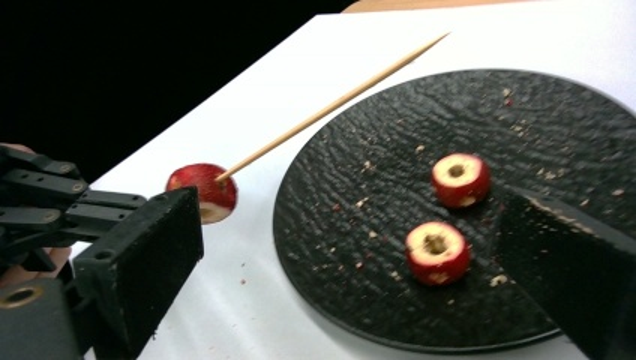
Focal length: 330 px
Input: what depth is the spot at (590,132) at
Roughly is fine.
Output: I'd estimate 17 cm.
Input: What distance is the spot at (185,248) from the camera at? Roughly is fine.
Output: Maybe 8 cm.
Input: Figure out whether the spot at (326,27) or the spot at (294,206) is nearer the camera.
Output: Looks like the spot at (294,206).
